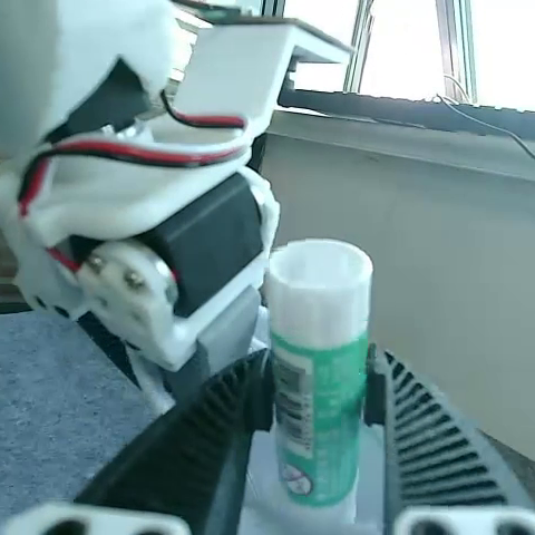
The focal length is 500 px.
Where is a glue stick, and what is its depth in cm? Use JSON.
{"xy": [313, 465], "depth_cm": 12.1}
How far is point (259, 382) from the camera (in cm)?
11.5
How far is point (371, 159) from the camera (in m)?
0.586
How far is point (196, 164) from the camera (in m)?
0.114
